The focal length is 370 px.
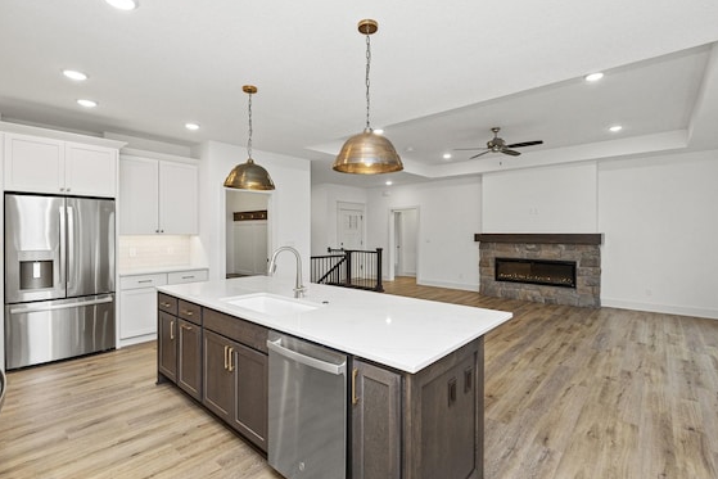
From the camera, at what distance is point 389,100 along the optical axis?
3.68m

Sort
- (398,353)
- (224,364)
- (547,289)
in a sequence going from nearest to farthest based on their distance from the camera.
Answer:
(398,353) → (224,364) → (547,289)

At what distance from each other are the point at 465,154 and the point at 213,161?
4533mm

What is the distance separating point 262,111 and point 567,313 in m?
5.66

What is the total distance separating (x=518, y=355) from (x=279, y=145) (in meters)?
4.27

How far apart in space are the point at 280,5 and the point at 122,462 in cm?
289

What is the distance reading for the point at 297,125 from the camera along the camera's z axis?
4501 mm

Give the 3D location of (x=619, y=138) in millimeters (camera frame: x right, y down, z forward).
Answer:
(4142, -1611, 5765)

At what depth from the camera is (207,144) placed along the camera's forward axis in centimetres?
527

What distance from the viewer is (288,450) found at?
1952 mm

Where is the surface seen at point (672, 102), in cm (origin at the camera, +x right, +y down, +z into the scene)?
(356, -156, 412)

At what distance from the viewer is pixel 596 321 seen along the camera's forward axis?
5574 mm

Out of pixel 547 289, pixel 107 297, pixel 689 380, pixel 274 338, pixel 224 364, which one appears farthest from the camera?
pixel 547 289

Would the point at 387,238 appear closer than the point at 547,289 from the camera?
No

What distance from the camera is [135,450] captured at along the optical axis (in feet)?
7.80

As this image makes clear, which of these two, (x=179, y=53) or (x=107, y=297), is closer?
(x=179, y=53)

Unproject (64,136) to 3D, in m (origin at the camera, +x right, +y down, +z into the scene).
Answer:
(-3.17, -1.11, 4.01)

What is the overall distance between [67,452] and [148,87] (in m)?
2.94

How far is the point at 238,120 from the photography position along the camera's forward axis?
434 centimetres

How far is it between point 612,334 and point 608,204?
2718 millimetres

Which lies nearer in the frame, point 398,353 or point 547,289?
point 398,353

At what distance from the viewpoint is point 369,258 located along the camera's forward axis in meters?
10.6

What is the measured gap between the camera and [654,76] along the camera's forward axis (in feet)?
11.3
